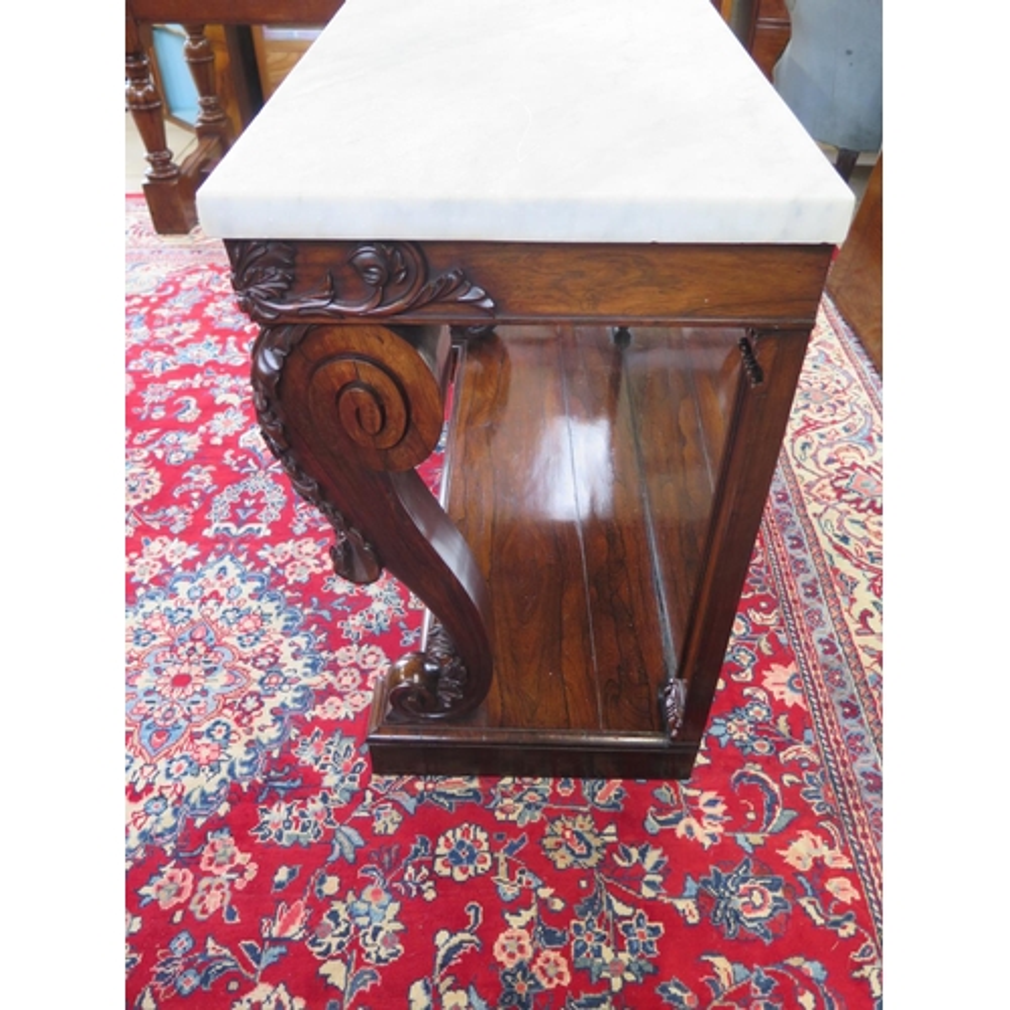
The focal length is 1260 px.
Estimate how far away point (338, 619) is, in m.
1.341
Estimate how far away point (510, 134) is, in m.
0.866
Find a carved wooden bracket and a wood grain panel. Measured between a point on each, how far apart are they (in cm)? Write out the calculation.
Carved wooden bracket: at (378, 489), depth ≈ 98.1 cm
Wood grain panel: at (596, 283), depth ≈ 85.9 cm
Gap across the image ≈ 21.3 cm
Depth gap = 98.1 − 85.9 = 12.2 cm
Total distance = √(gap across the image² + depth gap²) = √(21.3² + 12.2²) = 24.5 cm
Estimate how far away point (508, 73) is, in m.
0.950
